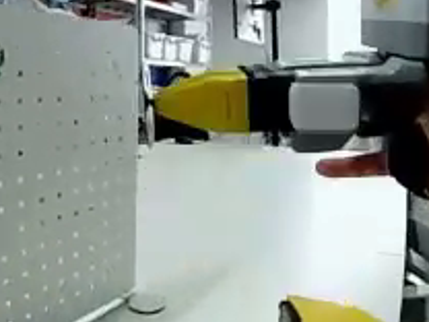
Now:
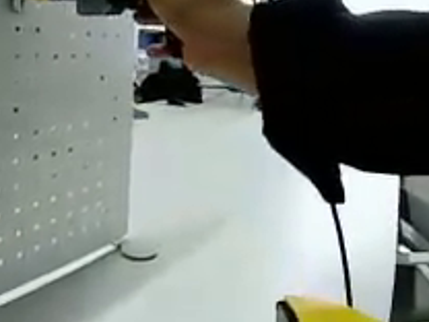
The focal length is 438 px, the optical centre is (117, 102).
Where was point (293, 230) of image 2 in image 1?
[301, 271]
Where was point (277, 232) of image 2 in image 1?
[284, 267]
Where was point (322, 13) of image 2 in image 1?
moved
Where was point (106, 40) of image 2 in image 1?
[108, 84]
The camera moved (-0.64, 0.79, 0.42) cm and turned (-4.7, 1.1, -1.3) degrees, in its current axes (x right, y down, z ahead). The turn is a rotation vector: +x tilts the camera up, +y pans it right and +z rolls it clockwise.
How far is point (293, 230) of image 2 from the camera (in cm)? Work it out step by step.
Match in image 1: (301, 271)
Lens distortion: too large to triangulate
Estimated depth ≈ 62.5 cm
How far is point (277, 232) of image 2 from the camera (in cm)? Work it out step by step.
Match in image 1: (284, 267)
Lens distortion: too large to triangulate
Estimated depth ≈ 61.7 cm
